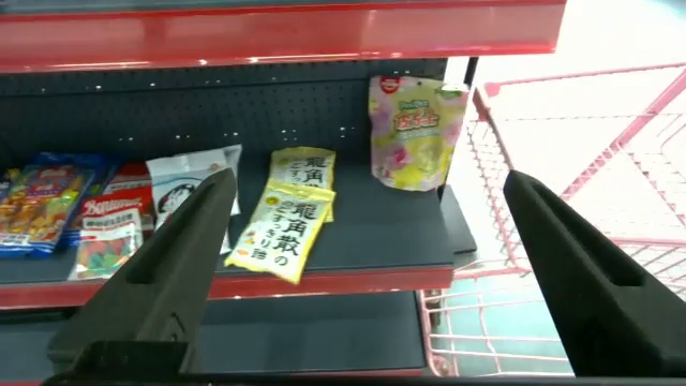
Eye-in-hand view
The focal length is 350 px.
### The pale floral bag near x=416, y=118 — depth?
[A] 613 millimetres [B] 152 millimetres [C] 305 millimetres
[A] 613 millimetres

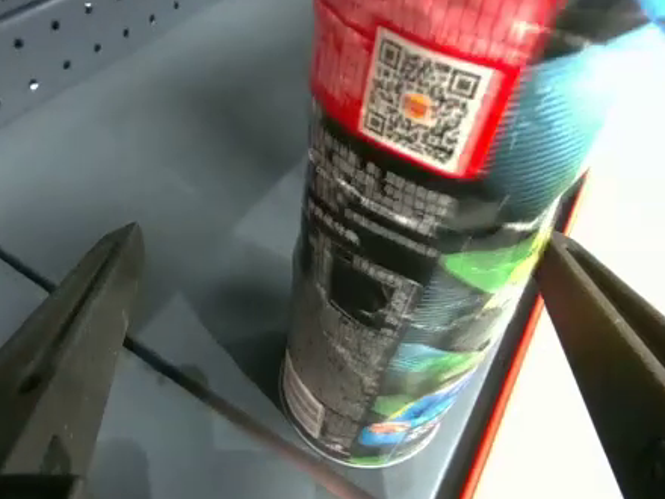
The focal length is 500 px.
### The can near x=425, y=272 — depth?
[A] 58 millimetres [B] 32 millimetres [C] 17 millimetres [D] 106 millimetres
[D] 106 millimetres

